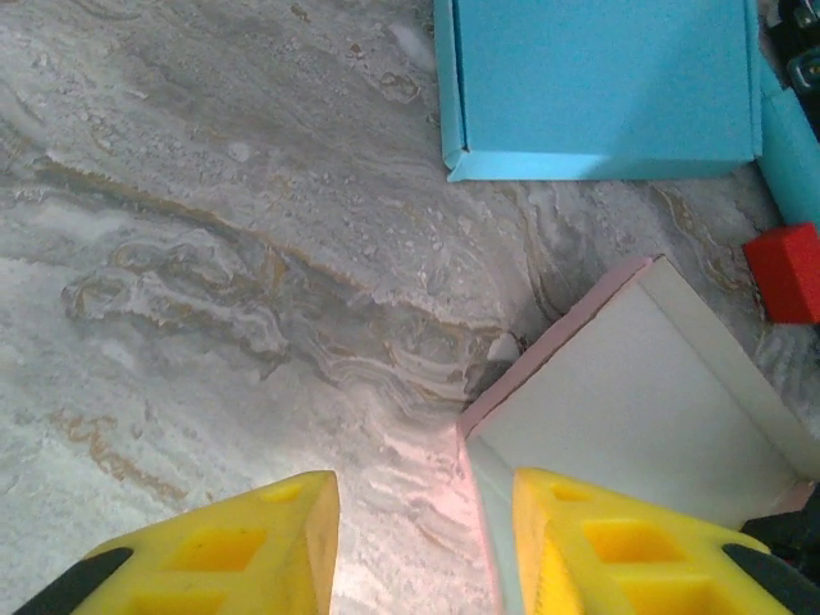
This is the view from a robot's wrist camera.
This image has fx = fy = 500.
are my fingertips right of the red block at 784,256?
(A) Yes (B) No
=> B
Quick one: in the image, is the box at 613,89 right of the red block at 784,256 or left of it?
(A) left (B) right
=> A
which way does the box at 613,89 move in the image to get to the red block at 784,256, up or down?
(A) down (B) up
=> A
